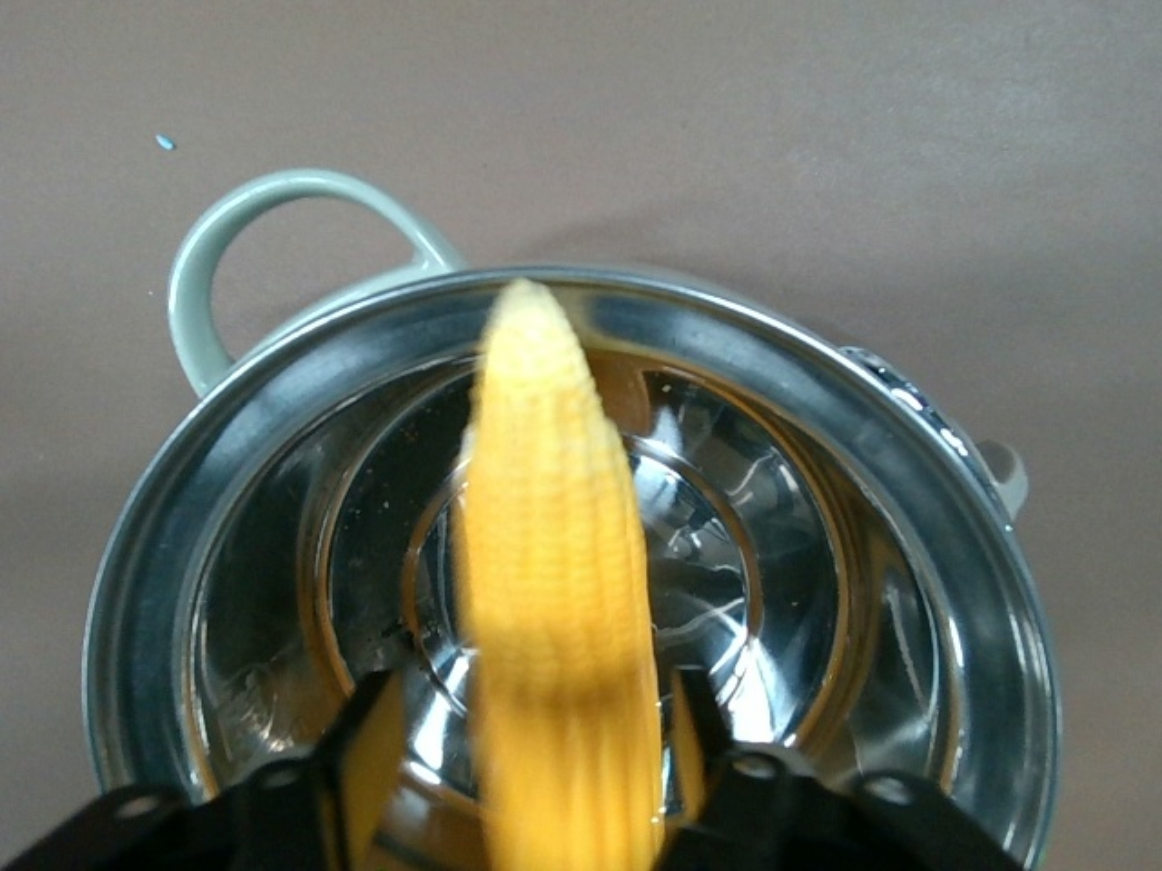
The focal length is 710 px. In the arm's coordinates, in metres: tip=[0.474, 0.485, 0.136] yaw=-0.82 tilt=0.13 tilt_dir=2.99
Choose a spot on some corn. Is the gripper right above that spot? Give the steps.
Corn: pixel (556, 597)
Going straight down, the gripper lands at: (545, 672)
Error right in the image ~ 0.003 m
Error up in the image ~ 0.021 m
Image right, in the arm's axes = (cos(yaw), sin(yaw)) = (cos(-0.82), sin(-0.82)) = (0.682, -0.731)
Image up, in the arm's axes = (-sin(yaw), cos(yaw)) = (0.731, 0.682)
Move = error right * image right + error up * image up = 0.003 * (0.682, -0.731) + 0.021 * (0.731, 0.682) = (0.017, 0.012) m
Goal = tip + move = (0.474, 0.485) + (0.017, 0.012) = (0.491, 0.497) m
Length of the move = sqrt(0.017**2 + 0.012**2) = 0.021 m
Lined up (within 0.02 m)? 0.021 >= 0.02, so no
